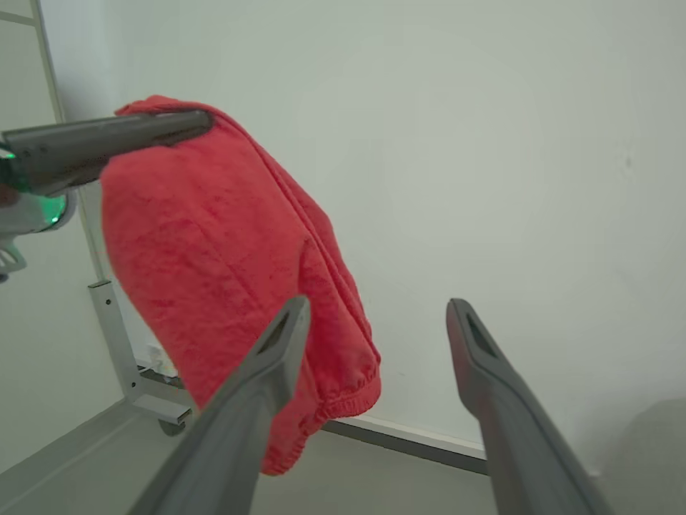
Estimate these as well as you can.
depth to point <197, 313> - 16.2 centimetres
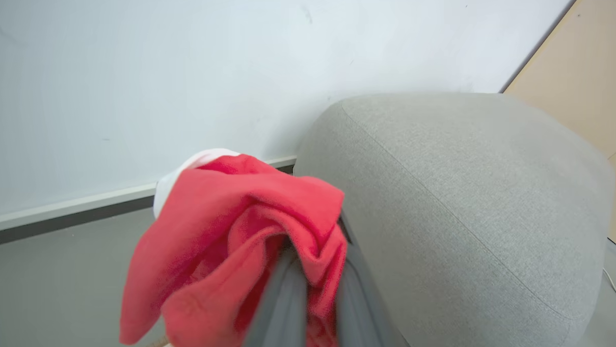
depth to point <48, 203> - 44.1 centimetres
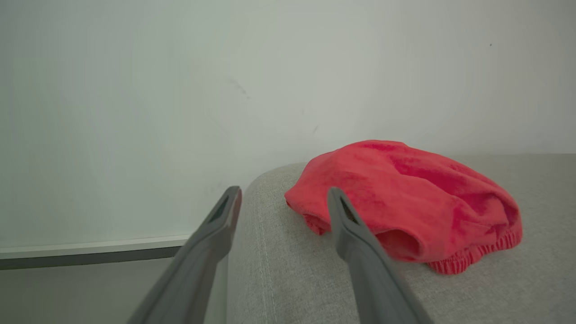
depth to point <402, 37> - 39.8 centimetres
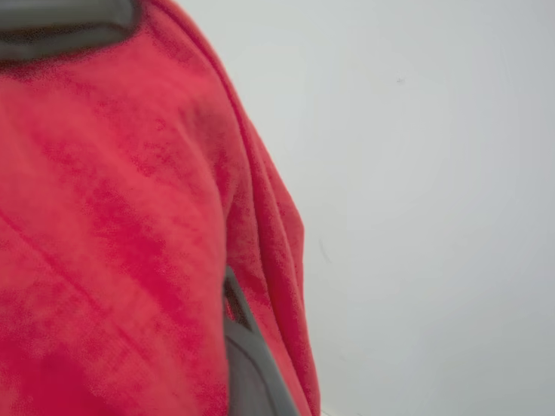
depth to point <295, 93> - 56.1 centimetres
